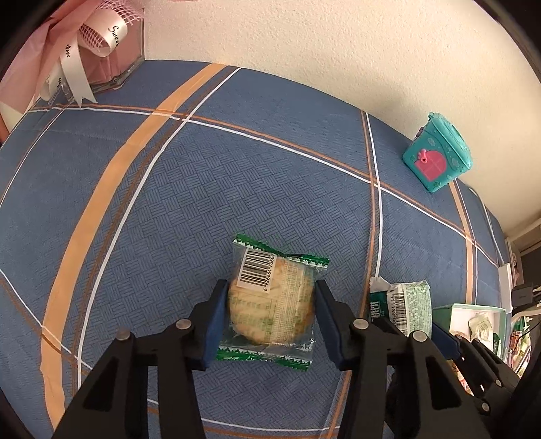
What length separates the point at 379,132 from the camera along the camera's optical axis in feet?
0.780

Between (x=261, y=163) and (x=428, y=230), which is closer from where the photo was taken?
(x=261, y=163)

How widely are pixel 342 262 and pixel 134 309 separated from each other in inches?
5.88

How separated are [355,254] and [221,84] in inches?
9.44

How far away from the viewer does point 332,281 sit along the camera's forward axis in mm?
142

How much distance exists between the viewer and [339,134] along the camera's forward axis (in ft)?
0.677

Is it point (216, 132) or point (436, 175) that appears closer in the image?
point (216, 132)

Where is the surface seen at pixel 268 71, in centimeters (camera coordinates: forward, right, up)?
(23.3, -0.2, 23.3)

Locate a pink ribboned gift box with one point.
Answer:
(101,51)

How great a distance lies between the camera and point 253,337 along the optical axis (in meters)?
0.098

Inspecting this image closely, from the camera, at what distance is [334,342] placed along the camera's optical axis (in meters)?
0.072

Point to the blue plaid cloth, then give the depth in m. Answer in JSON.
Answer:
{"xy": [203, 189], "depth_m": 0.144}

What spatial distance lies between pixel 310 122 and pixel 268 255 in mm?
167

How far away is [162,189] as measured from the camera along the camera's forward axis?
0.449ft

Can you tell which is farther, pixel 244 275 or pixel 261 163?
pixel 261 163

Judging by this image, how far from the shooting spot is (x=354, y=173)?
186 millimetres

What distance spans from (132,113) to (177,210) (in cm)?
14.0

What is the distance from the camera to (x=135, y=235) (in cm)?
12.1

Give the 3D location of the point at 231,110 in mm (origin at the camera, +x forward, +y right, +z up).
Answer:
(183, -39, 124)
